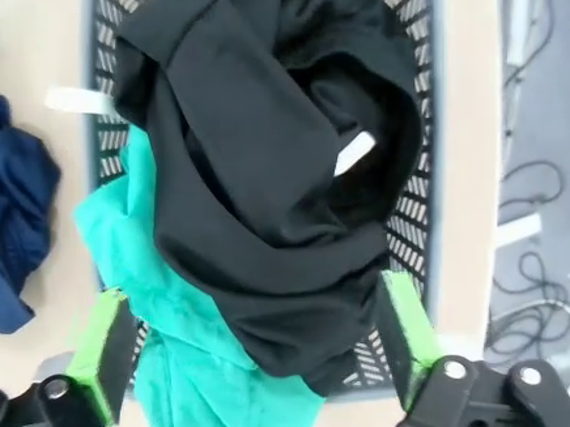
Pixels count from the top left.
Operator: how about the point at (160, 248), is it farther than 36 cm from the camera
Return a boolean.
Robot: False
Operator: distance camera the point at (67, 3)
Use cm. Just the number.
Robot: 36.6
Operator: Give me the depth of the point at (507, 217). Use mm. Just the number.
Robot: 1345
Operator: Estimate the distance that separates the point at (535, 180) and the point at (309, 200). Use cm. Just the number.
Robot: 135.7
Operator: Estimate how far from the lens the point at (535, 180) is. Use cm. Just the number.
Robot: 133.2
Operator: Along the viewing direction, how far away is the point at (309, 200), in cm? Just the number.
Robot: 21.4
